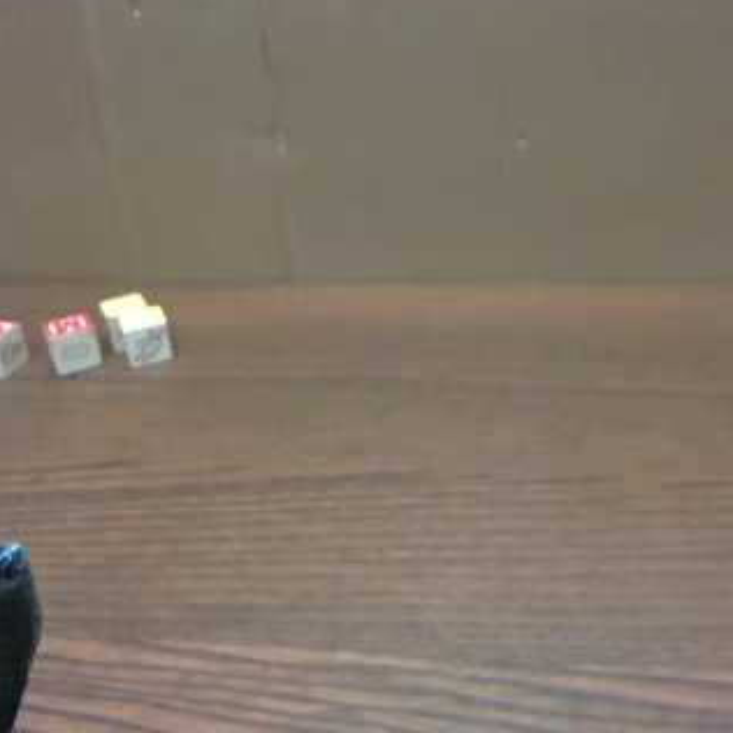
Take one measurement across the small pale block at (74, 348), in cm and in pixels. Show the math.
True size: about 3.9 cm
Edge pixels: (65, 316), (80, 370)
Size in pixels = sqrt((80 - 65)^2 + (370 - 316)^2) = 56 px
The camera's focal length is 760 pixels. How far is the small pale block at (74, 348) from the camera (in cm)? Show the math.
Depth = focal length * true size / size in pixels = 760 * 3.9 / 56 = 52.9 cm
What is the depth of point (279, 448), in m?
0.434
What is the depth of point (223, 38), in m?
0.571
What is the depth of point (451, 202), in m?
0.606
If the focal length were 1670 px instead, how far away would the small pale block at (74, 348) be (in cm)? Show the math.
Depth = focal length * true size / size in pixels = 1670 * 3.9 / 56 = 116.3 cm
